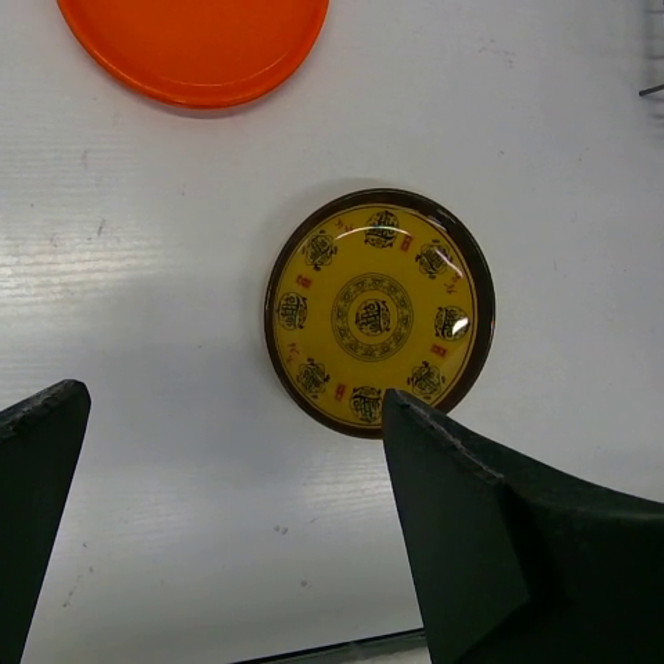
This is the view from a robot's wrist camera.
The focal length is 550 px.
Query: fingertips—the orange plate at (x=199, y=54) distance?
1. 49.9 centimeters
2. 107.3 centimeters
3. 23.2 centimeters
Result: 3
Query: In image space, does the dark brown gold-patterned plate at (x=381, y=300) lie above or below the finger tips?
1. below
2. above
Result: 2
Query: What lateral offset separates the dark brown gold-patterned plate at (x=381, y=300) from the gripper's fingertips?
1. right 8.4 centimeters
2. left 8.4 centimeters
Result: 1
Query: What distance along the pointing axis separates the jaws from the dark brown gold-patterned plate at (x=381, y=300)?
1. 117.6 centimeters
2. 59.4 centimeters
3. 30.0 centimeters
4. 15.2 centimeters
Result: 4
